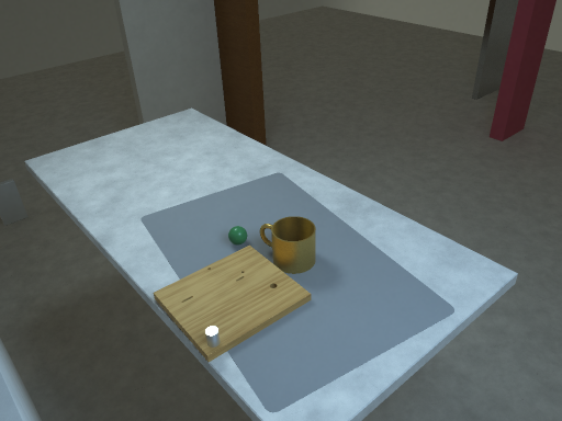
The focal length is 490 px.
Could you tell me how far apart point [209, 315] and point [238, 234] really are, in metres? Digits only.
0.21
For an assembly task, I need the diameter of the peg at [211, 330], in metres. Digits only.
0.02
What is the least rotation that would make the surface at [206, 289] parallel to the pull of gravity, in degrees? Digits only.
90
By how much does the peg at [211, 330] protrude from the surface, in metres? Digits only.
0.03
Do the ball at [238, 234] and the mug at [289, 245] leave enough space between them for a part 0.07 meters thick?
Nope.
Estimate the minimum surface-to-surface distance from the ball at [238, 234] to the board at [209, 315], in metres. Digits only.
0.02
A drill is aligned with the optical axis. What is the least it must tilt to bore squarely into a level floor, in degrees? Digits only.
56
